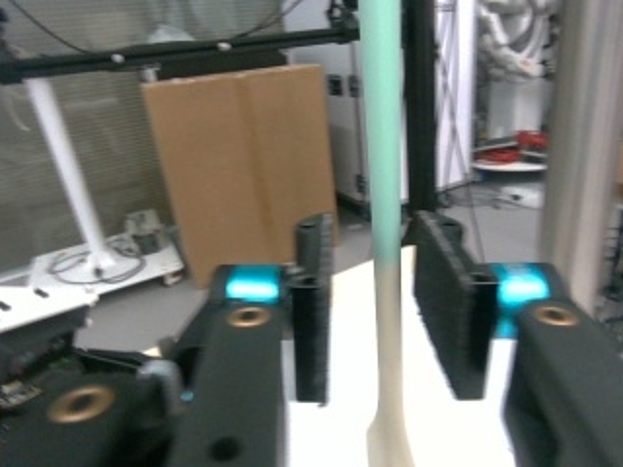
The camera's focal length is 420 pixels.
Tell me the distance between the camera and pixel column 127, row 201. (in m)
2.43
the depth at pixel column 353, row 222 in m?
2.46
Say the depth of pixel column 197, row 409. (in m)
0.05
I'd like the distance from the camera to pixel column 248, row 343. (in m)
0.06
So how far away from us is pixel column 588, row 263 in this picture in m?
0.13
